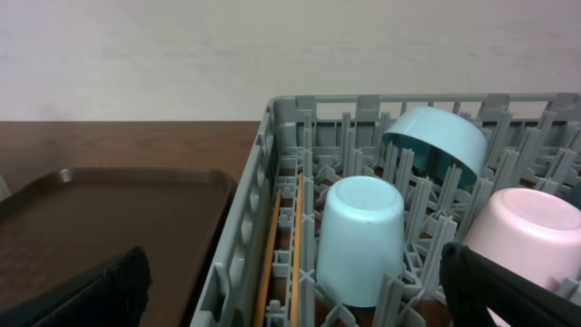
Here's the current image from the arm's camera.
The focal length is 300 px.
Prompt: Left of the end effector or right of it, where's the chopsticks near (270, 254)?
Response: I'd say left.

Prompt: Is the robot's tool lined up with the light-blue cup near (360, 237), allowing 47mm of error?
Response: no

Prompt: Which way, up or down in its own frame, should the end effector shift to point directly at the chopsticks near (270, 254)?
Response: Move down.

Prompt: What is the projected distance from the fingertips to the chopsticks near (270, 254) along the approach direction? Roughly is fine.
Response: That'd be 15cm.

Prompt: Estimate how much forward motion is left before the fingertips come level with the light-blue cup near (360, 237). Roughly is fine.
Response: Something like 9cm.

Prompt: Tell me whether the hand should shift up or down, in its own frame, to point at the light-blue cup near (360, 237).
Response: It's down in the gripper's frame.

